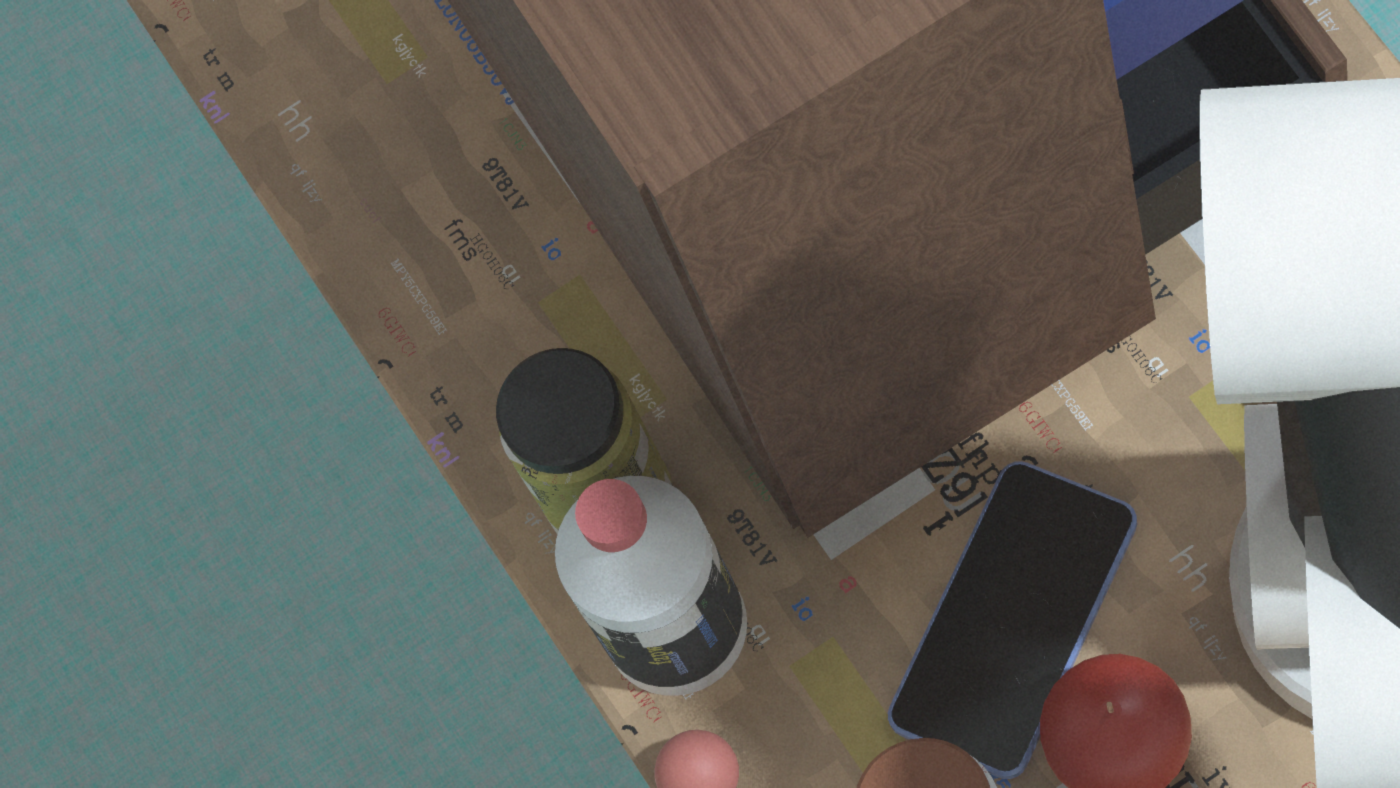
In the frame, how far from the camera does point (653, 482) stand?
72.07 inches

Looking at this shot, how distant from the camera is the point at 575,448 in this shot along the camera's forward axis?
1832 mm

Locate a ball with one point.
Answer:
(696, 762)

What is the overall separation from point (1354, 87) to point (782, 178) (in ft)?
0.954

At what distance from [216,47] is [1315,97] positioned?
0.856 m

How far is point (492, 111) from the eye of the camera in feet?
6.732

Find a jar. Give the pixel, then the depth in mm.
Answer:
(571, 428), 1836 mm

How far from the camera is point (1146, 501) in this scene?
192.3 cm

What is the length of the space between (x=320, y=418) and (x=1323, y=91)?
1.676 metres

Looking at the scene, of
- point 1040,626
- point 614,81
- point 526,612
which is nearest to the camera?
point 614,81

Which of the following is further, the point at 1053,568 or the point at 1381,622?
the point at 1053,568

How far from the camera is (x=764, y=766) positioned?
75.14 inches

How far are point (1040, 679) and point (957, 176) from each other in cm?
30.7

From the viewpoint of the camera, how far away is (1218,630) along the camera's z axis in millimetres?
1895

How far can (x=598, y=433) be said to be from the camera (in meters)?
1.833

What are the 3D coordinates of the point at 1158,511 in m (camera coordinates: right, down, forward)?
(0.219, 0.056, 1.920)

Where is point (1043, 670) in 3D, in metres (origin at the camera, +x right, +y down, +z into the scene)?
(0.162, 0.130, 1.894)

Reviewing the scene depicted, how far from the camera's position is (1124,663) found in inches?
72.44

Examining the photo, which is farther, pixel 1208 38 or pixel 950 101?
pixel 1208 38
